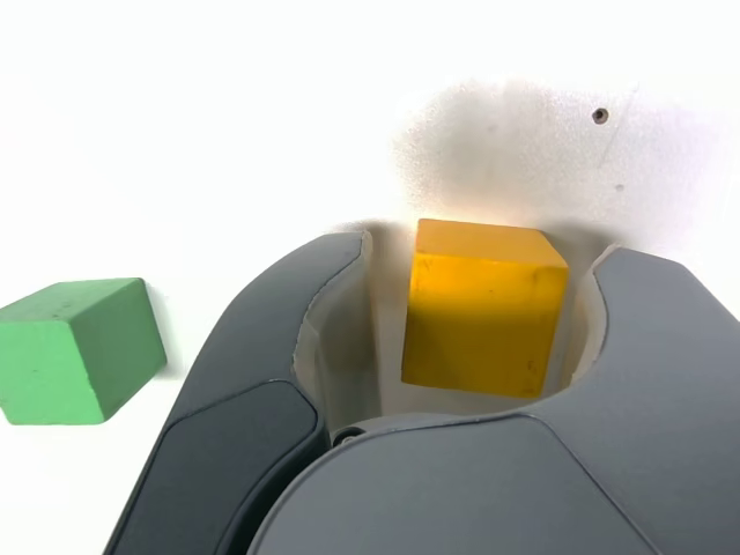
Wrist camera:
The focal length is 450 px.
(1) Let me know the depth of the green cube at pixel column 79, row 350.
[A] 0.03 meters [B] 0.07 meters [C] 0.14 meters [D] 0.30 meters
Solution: [C]
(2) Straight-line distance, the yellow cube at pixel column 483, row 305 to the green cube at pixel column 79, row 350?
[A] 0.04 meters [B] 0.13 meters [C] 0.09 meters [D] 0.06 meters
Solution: [B]
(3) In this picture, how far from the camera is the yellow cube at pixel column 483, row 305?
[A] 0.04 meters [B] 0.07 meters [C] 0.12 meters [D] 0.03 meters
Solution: [C]
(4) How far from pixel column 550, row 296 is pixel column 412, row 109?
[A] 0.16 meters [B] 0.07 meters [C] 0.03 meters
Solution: [B]
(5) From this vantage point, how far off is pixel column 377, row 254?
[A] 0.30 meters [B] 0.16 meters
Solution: [B]
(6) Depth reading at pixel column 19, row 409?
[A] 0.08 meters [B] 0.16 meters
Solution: [B]
